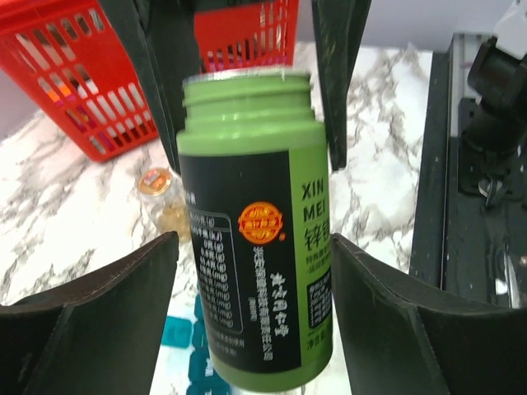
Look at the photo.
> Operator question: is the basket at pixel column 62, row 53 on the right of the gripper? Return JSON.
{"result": false}
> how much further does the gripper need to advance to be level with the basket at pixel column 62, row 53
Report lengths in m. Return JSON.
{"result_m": 0.288}
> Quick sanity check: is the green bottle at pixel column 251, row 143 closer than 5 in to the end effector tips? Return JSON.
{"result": true}
